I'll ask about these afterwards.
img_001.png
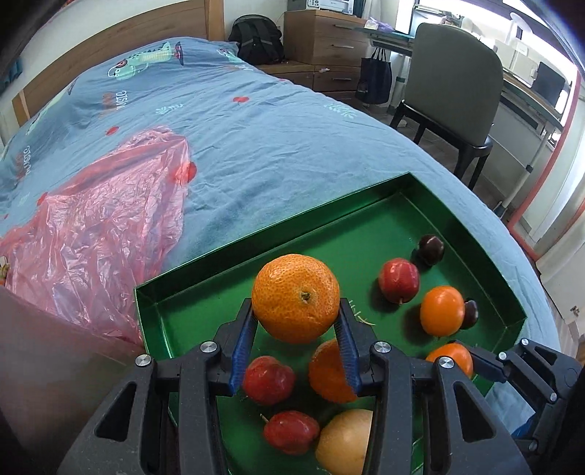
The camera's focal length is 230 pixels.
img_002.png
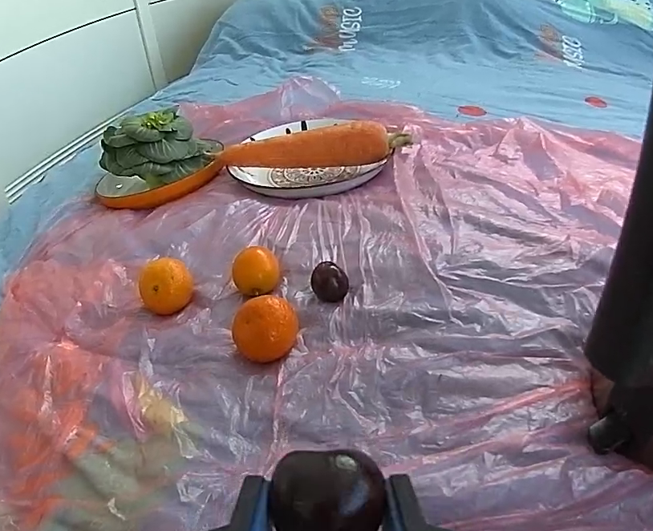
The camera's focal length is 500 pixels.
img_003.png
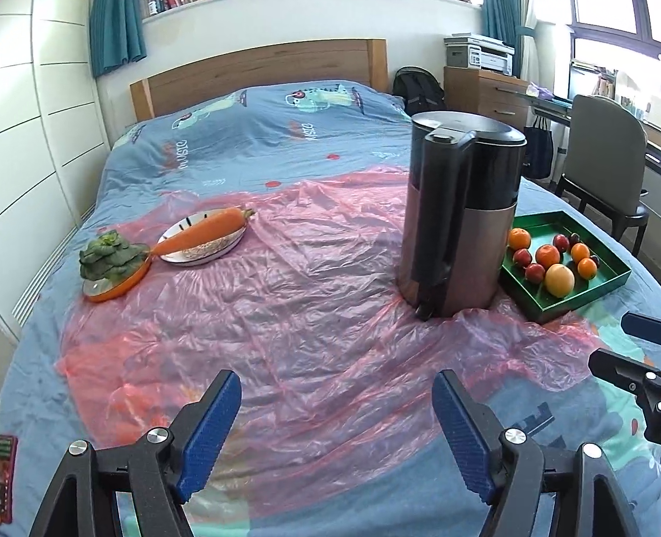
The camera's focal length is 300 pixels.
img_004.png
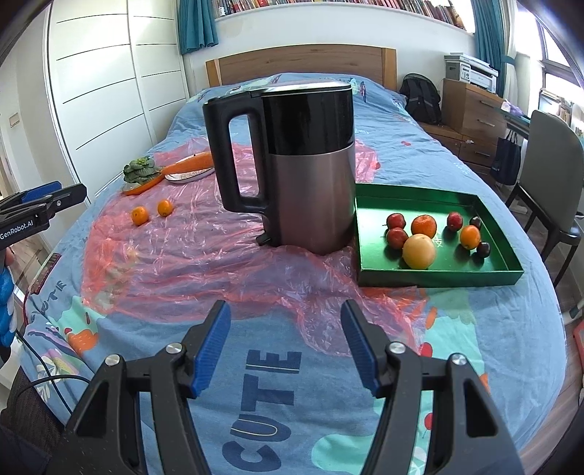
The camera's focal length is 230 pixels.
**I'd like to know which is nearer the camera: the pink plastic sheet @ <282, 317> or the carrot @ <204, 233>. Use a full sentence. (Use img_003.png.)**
In the depth comparison of the pink plastic sheet @ <282, 317> and the carrot @ <204, 233>, the closer one is the pink plastic sheet.

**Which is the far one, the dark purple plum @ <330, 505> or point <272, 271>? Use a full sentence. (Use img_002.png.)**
Between the dark purple plum @ <330, 505> and point <272, 271>, the greater distance from the camera belongs to point <272, 271>.

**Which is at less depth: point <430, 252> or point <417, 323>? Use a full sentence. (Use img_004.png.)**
Comparing how far point <430, 252> and point <417, 323> are from the camera, the nearer is point <417, 323>.

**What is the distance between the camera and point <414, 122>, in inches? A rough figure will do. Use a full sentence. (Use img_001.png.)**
Point <414, 122> appears at a camera distance of 57 in.

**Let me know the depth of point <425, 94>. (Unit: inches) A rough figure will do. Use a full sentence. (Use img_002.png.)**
From the lens, point <425, 94> is about 29 in away.

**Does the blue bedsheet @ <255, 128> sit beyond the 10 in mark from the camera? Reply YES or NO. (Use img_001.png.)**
YES

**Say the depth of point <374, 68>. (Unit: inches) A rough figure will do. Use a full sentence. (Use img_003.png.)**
The range from the camera to point <374, 68> is 61 in.

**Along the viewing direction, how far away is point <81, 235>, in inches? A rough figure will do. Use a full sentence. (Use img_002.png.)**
The camera sees point <81, 235> at a depth of 20 in.

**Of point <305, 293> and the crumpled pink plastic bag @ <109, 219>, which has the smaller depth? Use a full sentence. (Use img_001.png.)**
In the depth comparison of point <305, 293> and the crumpled pink plastic bag @ <109, 219>, the closer one is point <305, 293>.

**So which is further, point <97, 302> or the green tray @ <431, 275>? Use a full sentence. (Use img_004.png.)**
In terms of distance to the camera, between point <97, 302> and the green tray @ <431, 275> the larger belongs to point <97, 302>.

